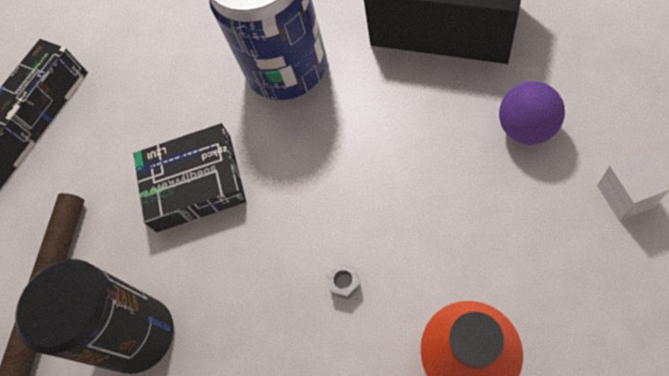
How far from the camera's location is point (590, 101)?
0.526 m

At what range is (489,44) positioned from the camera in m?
0.538

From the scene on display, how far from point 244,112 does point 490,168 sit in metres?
0.254

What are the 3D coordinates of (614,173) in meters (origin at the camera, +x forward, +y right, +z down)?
(0.453, 0.229, -0.012)

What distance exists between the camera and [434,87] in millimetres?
559

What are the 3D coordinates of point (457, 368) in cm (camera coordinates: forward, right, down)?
(32.7, 7.2, 10.6)

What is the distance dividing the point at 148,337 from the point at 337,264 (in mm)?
163

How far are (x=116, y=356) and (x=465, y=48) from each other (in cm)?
41.6

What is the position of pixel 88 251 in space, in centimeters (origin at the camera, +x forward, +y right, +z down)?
(54.1, -23.4, 6.0)

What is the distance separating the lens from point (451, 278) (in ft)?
1.563

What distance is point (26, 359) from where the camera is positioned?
19.13 inches

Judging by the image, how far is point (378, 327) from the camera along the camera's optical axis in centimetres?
46.9

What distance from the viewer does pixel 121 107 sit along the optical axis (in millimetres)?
608

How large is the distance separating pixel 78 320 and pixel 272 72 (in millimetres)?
272

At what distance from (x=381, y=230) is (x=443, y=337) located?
0.177 metres

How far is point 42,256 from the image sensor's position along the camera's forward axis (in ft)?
1.697

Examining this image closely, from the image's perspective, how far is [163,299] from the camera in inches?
20.05

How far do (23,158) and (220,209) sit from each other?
23.5 cm
